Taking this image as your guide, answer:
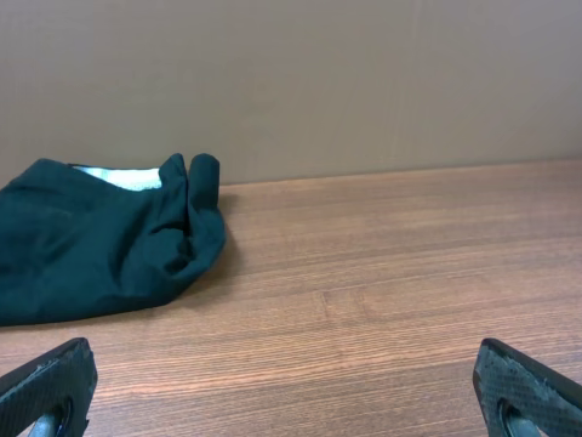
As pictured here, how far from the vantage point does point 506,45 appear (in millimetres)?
575

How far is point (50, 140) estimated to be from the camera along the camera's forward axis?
55.3 centimetres

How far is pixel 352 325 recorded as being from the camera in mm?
350

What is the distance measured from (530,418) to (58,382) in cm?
9.4

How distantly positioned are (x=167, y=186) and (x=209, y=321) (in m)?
0.197

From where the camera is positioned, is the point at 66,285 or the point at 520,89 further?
the point at 520,89

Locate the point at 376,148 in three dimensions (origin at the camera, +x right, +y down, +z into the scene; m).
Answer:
(0.137, -0.112, 0.634)

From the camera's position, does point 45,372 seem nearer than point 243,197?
Yes

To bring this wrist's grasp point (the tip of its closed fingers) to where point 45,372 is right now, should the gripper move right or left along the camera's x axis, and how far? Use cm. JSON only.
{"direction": "left", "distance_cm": 4.6}

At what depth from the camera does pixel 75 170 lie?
517mm

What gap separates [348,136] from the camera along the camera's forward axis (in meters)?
0.615

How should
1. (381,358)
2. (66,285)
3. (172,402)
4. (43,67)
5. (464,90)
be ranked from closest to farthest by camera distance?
(172,402), (381,358), (66,285), (43,67), (464,90)

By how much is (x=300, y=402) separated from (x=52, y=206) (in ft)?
1.221

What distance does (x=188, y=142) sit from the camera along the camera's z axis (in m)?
0.584

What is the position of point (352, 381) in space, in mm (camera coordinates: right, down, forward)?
(47, 124, 299)

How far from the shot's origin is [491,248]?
1.484 ft

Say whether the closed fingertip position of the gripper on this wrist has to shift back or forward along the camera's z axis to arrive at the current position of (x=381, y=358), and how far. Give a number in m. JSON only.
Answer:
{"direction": "forward", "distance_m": 0.222}

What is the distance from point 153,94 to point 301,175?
0.822 ft

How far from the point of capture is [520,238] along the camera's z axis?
18.47 inches

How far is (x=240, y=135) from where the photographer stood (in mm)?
590

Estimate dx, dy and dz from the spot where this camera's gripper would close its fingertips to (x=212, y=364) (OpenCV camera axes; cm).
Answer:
(-6.1, 8.4, 22.0)

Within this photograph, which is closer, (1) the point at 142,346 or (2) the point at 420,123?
(1) the point at 142,346

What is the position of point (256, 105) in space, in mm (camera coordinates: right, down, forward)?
(-50, -164, 569)

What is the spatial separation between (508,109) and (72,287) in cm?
66.1

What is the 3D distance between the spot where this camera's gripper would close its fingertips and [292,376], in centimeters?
22.7

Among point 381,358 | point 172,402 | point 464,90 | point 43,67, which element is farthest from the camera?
point 464,90

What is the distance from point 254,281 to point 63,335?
0.180 meters
